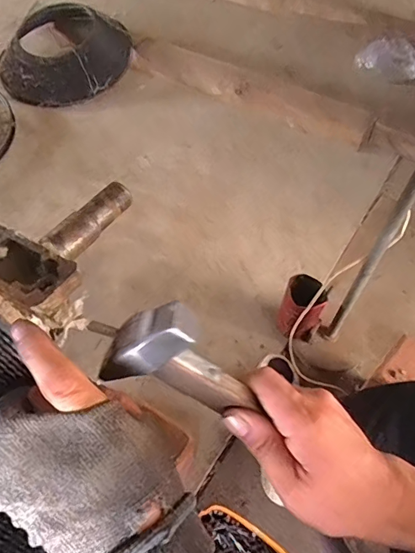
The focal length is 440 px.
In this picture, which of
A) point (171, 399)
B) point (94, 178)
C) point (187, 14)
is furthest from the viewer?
point (187, 14)

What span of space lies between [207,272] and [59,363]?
0.87 m

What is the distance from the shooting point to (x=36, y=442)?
236mm

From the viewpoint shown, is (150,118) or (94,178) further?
(150,118)

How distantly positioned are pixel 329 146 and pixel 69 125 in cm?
83.3

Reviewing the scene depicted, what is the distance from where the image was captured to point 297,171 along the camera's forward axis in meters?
1.35

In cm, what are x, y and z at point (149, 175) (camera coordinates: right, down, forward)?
(-17.1, -30.0, 129.5)

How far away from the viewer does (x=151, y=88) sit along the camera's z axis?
151.9cm

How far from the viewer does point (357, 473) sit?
29.8 centimetres

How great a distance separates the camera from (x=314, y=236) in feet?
3.84

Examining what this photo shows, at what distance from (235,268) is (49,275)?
2.108 feet

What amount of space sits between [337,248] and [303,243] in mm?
91

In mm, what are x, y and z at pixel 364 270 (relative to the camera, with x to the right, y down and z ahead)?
(278, -10, 775)

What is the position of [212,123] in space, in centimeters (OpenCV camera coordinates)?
(1.6, -51.2, 145.7)

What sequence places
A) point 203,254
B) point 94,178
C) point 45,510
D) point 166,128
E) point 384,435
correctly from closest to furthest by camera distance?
point 45,510, point 384,435, point 203,254, point 94,178, point 166,128

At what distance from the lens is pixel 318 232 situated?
1177 millimetres

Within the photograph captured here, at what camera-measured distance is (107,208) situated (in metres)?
0.67

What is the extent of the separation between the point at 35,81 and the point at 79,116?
0.18m

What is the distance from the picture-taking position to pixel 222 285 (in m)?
1.10

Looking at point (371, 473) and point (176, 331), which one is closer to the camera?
point (176, 331)

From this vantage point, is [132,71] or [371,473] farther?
[132,71]

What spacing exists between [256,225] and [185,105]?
0.58 metres

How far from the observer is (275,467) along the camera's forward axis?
292 mm
